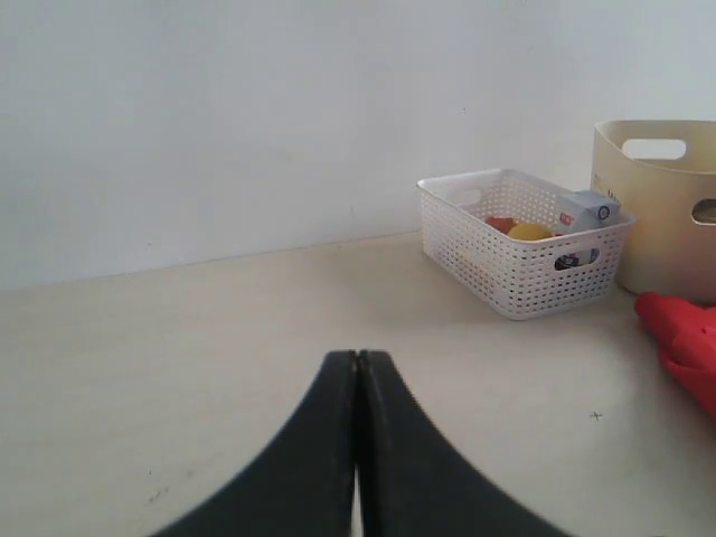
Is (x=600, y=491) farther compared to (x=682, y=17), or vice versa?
(x=682, y=17)

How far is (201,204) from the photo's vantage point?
0.659 metres

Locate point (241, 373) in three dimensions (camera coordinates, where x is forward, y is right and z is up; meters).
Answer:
(0.482, -0.101, -0.113)

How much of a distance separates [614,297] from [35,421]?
21.71 inches

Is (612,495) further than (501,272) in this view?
No

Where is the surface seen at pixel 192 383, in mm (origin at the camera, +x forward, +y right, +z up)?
(471, -139, -119)

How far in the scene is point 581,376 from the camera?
0.467 m

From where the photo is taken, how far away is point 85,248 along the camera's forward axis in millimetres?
640

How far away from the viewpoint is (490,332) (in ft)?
1.733

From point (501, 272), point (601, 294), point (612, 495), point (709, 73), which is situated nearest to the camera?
point (612, 495)

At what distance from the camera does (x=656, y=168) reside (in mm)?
520

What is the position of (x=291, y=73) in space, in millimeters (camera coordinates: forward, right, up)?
(628, -74, 194)

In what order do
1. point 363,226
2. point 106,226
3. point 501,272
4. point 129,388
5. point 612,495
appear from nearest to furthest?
point 612,495
point 129,388
point 501,272
point 106,226
point 363,226

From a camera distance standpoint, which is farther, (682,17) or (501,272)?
(682,17)

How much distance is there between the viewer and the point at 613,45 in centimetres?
74.2

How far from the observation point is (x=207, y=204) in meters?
0.661

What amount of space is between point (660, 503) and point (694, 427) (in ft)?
0.289

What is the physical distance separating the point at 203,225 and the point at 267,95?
0.175 m

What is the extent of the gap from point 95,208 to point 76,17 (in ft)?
0.656

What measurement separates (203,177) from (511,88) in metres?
0.409

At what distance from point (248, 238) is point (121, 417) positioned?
0.302 m

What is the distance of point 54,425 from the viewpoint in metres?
0.429

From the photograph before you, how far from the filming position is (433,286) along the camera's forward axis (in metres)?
0.615
